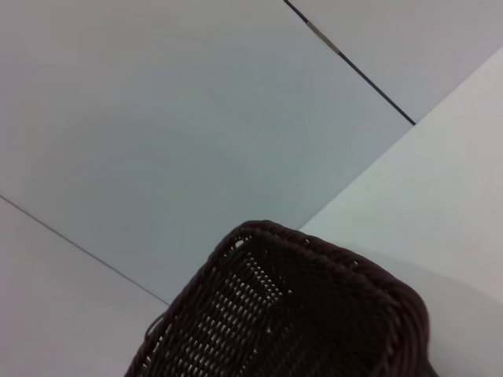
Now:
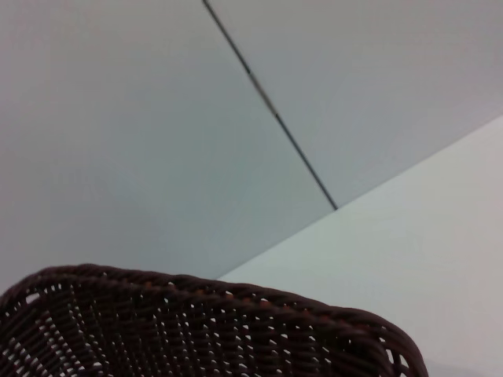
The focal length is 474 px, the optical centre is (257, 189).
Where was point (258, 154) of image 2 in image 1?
[330, 92]
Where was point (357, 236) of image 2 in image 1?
[438, 142]
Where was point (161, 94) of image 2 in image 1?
[236, 62]
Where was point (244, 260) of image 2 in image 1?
[340, 190]
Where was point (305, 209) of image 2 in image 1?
[385, 132]
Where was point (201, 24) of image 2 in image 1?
out of view
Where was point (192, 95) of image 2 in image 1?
[262, 55]
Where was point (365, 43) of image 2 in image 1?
out of view
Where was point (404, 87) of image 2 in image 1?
out of view
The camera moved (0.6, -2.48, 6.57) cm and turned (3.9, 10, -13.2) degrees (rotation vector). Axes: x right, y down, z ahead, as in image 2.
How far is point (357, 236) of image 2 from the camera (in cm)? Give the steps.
In image 1: (438, 142)
Lens distortion: small
Corrected for the turn = (438, 142) rotated by (-3.9, -10, 13.2) degrees = (351, 207)
Shift in y = 207 - 236 = -29 px
Pixels from centre = 207 - 189 = 18 px
Depth = (focal length * move down - pixels from centre * move ahead) / shift = (474 * (-2.48) - 18 * 6.57) / (-29) = (-1175.52 - 118.26) / (-29) = -1293.78 / (-29) = 44.6 cm
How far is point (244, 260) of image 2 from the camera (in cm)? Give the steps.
In image 1: (340, 190)
Lens distortion: small
Corrected for the turn = (340, 190) rotated by (-3.9, -10, 13.2) degrees = (251, 231)
Shift in y = 231 - 260 = -29 px
Pixels from centre = 231 - 189 = 42 px
Depth = (focal length * move down - pixels from centre * move ahead) / shift = (474 * (-2.48) - 42 * 6.57) / (-29) = (-1175.52 - 275.94) / (-29) = -1451.46 / (-29) = 50.1 cm
